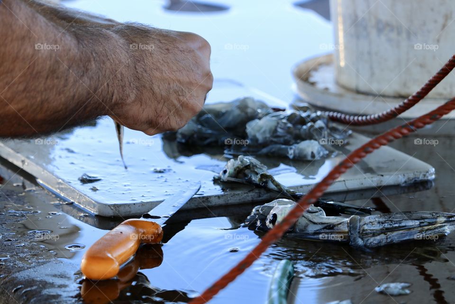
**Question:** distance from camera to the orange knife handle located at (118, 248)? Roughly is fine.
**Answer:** Around 28 inches

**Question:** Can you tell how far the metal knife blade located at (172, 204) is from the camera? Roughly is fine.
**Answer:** Around 32 inches

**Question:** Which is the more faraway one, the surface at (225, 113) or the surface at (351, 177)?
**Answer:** The surface at (225, 113)

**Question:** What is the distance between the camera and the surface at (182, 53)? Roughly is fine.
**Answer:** Around 32 inches

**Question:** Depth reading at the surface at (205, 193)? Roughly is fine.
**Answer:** Around 34 inches

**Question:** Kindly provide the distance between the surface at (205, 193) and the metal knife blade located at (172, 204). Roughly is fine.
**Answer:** Around 2 inches

